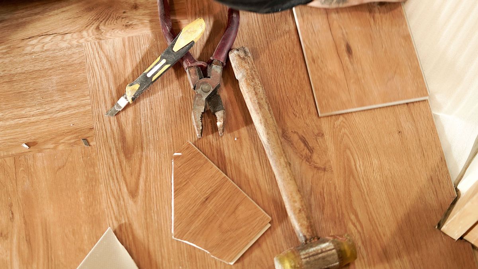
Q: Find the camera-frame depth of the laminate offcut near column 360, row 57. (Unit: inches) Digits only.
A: 24.2
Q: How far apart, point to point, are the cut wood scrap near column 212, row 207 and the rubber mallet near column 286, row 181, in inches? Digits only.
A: 4.2
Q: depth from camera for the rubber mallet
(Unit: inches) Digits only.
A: 21.0
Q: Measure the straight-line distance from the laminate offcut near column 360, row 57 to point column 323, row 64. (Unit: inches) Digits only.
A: 2.1
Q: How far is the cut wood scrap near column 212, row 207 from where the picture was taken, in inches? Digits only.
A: 22.4
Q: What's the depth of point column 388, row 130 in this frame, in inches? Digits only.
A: 23.6
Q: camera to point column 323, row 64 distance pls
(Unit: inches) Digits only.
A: 24.0
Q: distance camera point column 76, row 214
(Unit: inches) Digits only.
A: 22.6
